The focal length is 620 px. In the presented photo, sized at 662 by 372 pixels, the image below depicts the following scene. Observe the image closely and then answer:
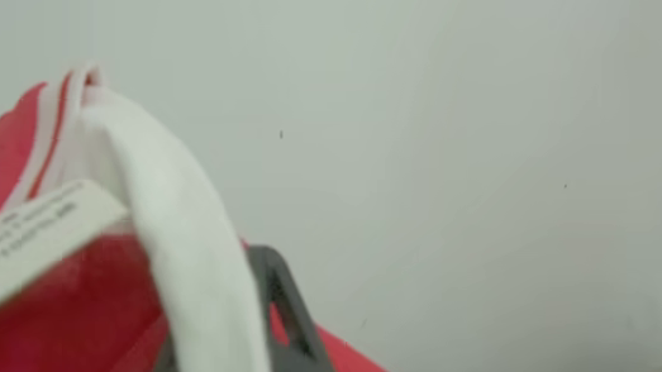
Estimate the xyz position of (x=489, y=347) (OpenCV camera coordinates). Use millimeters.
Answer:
(244, 254, 1012)

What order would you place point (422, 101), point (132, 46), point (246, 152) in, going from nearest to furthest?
point (132, 46), point (246, 152), point (422, 101)

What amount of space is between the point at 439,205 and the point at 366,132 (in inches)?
6.79

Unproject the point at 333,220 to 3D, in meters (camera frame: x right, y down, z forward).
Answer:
(0.002, 0.042, 0.762)

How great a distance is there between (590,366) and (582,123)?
1.550 ft

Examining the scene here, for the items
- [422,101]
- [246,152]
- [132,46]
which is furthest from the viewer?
[422,101]

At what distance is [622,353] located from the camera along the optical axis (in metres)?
1.251

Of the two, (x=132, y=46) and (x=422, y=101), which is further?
(x=422, y=101)

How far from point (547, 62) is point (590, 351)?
0.560 metres

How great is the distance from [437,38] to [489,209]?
268 millimetres

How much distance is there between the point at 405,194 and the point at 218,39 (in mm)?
332

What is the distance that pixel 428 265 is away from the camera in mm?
883

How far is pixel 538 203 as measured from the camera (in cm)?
98.4

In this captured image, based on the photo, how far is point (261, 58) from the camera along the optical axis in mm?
652

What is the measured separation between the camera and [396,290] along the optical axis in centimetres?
85.8

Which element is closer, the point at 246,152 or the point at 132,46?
the point at 132,46

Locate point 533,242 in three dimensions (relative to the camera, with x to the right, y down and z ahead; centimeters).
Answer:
(30.3, 8.7, 100.2)

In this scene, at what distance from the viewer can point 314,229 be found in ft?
2.452

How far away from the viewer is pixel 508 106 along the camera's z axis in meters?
0.897

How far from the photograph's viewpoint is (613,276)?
3.807 feet

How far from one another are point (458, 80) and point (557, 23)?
186mm

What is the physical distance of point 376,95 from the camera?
2.481ft
